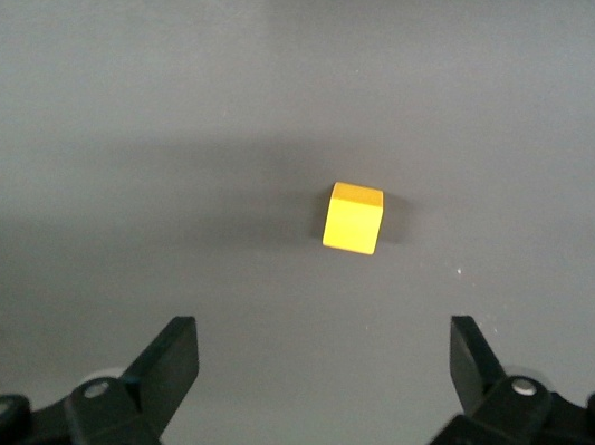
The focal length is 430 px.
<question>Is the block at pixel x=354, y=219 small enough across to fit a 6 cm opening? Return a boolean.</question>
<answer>True</answer>
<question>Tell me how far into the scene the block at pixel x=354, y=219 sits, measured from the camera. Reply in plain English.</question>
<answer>The estimated depth of the block at pixel x=354, y=219 from the camera is 402 mm.</answer>
